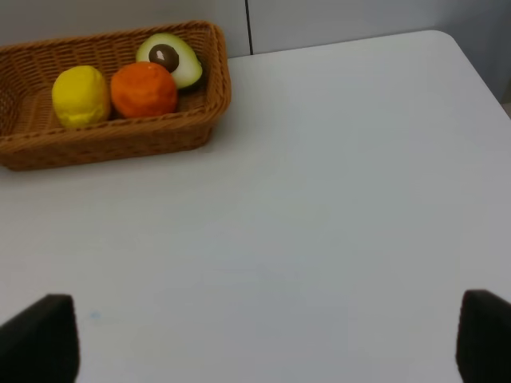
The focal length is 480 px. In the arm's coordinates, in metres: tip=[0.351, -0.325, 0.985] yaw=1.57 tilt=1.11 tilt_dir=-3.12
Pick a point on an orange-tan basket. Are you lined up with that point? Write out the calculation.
Orange-tan basket: at (104, 143)
Spot straight below the gripper: below the image
Offset right in the image ~ -0.173 m
Offset up in the image ~ 0.323 m
Image right, in the arm's axes = (cos(yaw), sin(yaw)) = (cos(1.57), sin(1.57)) = (0.001, 1.000)
Image up, in the arm's axes = (-sin(yaw), cos(yaw)) = (-1.000, 0.001)
Move = offset right * image right + offset up * image up = -0.173 * (0.001, 1.000) + 0.323 * (-1.000, 0.001) = (-0.323, -0.173) m
Goal = tip + move = (0.351, -0.325) + (-0.323, -0.173) = (0.028, -0.498) m
Length of the move = sqrt((-0.323)**2 + (-0.173)**2) = 0.366 m
Lined up (within 0.02 m)? 0.366 >= 0.02, so no
